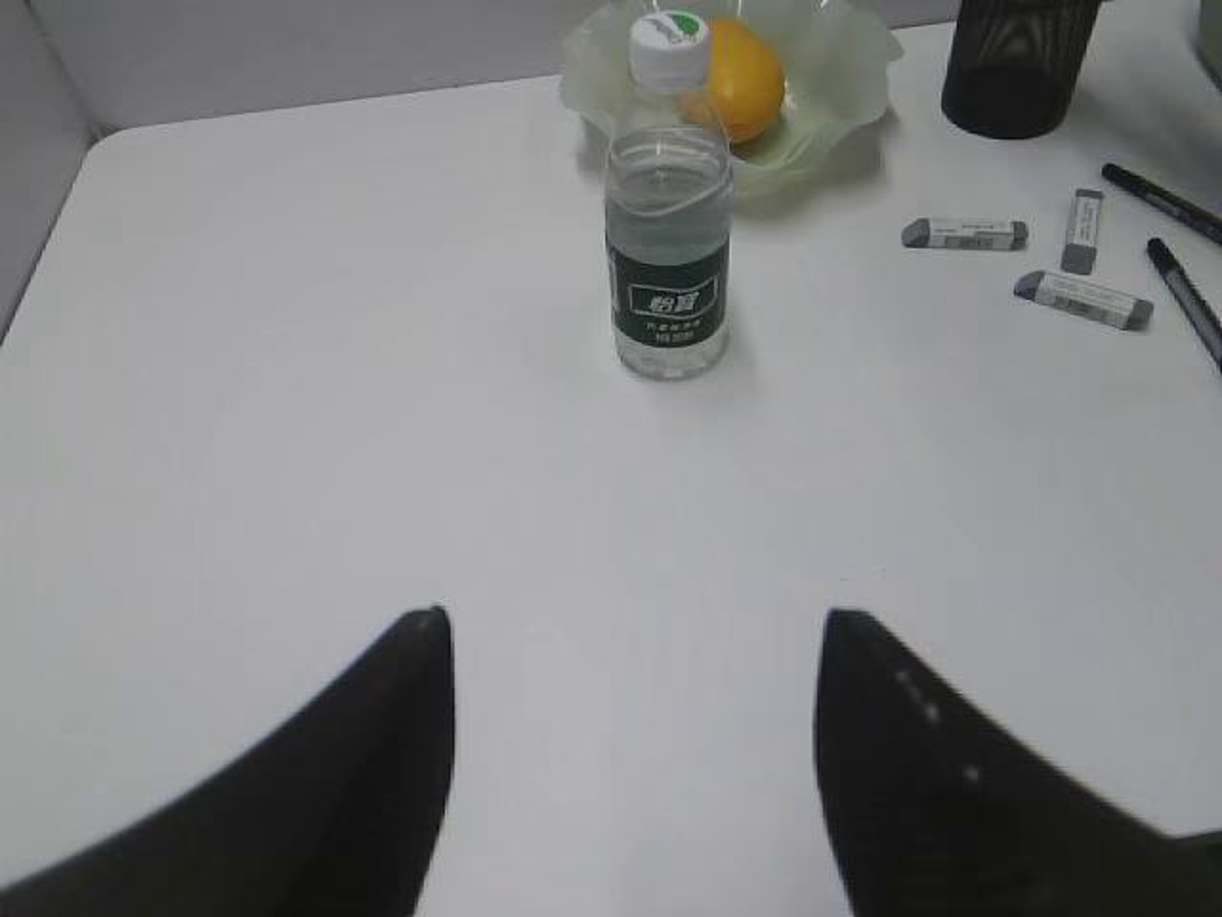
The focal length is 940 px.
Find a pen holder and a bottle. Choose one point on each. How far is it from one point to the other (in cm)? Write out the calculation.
Pen holder: at (1020, 48), depth: about 56.4 cm
Bottle: at (669, 157), depth: about 39.8 cm
Gap in the image plane: about 24.5 cm
Depth gap = 56.4 - 39.8 = 16.6 cm
Total distance = sqrt(gap in the image plane^2 + depth gap^2) = sqrt(24.5^2 + 16.6^2) = 29.6 cm
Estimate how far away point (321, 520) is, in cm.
43.5
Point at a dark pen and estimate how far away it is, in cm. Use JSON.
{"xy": [1190, 300], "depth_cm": 48.5}
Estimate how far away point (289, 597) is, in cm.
40.9
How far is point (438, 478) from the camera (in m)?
0.447
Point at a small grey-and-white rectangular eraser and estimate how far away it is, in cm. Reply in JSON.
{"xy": [936, 230], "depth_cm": 53.0}
